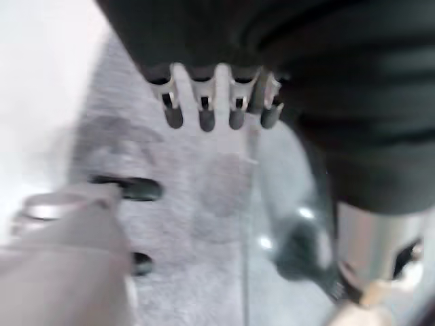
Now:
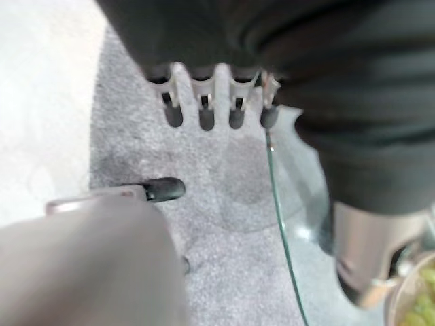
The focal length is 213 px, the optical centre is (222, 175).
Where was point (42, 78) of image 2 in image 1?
[38, 55]
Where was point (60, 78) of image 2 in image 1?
[56, 59]
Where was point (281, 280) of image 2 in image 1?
[235, 290]
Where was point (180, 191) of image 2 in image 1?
[157, 194]
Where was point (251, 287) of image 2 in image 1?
[206, 294]
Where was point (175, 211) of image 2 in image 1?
[148, 212]
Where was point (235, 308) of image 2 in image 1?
[187, 310]
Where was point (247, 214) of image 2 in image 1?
[217, 226]
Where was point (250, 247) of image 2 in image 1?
[213, 257]
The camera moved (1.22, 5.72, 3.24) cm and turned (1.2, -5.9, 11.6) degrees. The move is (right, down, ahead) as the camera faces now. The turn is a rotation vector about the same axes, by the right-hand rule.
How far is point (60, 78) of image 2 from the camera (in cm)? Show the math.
Match in image 1: (56, 59)
Lens distortion: small
Corrected for the turn = (56, 59) rotated by (-1.2, 5.9, -11.6) degrees = (73, 103)
Parallax in y = 103 - 78 = 25 px
Pixels from centre = 103 - 175 = -72 px
Depth = (focal length * move down - pixels from centre * move ahead) / parallax = (213 * 5.72 - (-72) * 3.24) / 25 = (1218.36 - (-233.28)) / 25 = 1451.64 / 25 = 58.1 cm
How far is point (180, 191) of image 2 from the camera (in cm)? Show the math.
Match in image 1: (157, 194)
Lens distortion: small
Corrected for the turn = (157, 194) rotated by (-1.2, 5.9, -11.6) degrees = (185, 208)
Parallax in y = 208 - 191 = 17 px
Pixels from centre = 208 - 175 = 33 px
Depth = (focal length * move down - pixels from centre * move ahead) / parallax = (213 * 5.72 - 33 * 3.24) / 17 = (1218.36 - 106.92) / 17 = 1111.44 / 17 = 65.4 cm
